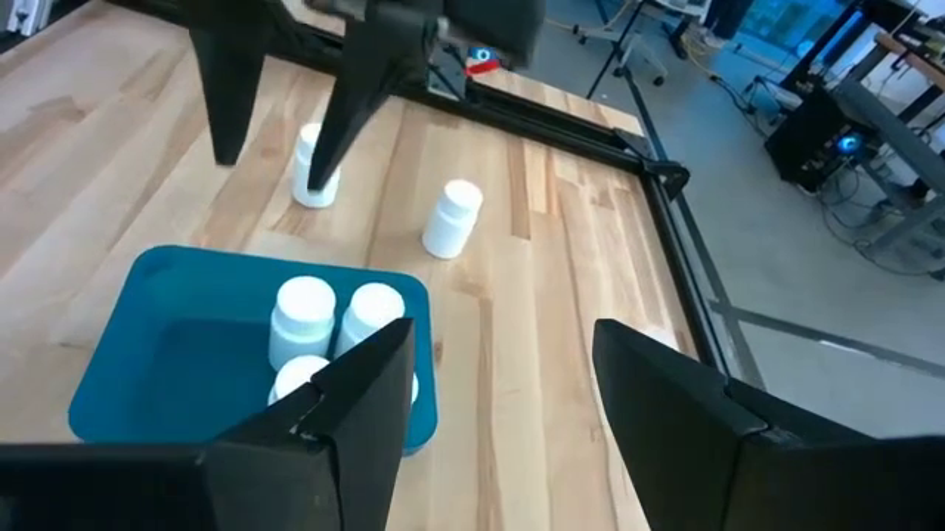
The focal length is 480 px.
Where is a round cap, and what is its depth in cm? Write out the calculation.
Location: (375, 309)
Edges: (345, 322), (396, 292)
Size in pixels = sqrt((396 - 345)^2 + (322 - 292)^2) = 59 px
Actual size: about 3.9 cm
Distance = focal length * actual size / size in pixels = 480 * 3.9 / 59 = 31.7 cm
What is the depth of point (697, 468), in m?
0.07
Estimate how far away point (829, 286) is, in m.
2.42
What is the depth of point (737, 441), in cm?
6.2
